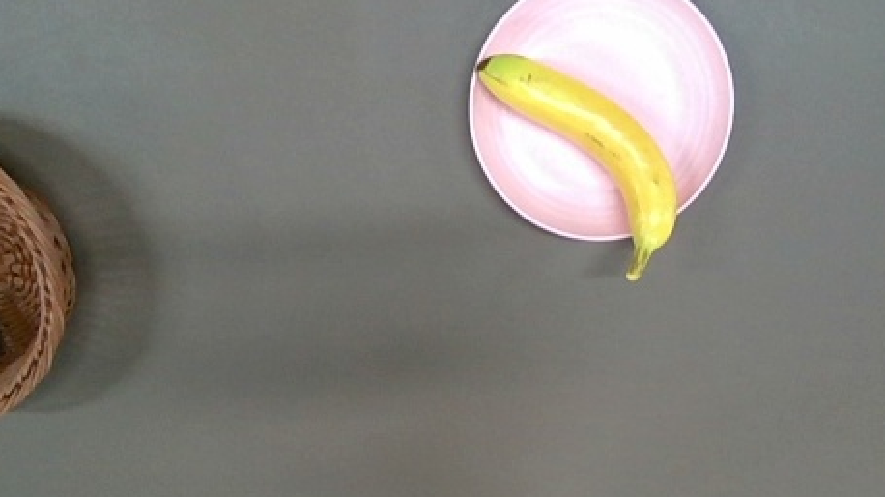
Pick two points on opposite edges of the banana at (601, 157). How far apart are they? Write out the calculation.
Actual span ~ 16.5 cm
Opposite edges: (529, 59), (664, 241)
Apparent span = sqrt((664 - 529)**2 + (241 - 59)**2) = 227 px
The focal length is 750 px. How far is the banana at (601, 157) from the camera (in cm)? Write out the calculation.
Distance from the camera = focal length * actual span / apparent span = 750 * 16.5 / 227 = 54.5 cm
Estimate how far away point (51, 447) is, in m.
0.66
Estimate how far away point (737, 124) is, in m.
0.58
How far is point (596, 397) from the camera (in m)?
0.64
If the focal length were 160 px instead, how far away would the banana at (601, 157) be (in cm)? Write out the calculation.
Distance from the camera = focal length * actual span / apparent span = 160 * 16.5 / 227 = 11.6 cm
